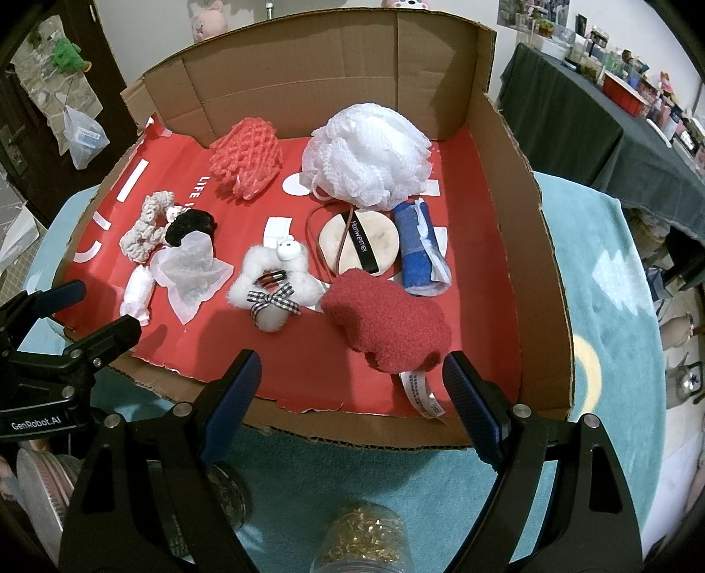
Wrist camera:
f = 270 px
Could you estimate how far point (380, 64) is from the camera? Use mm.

178mm

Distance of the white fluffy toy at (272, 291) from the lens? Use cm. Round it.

16cm

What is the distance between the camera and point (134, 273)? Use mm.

169mm

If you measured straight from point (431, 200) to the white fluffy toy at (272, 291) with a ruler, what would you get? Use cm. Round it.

14cm

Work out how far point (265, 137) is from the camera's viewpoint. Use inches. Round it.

8in

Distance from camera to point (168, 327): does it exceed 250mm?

No

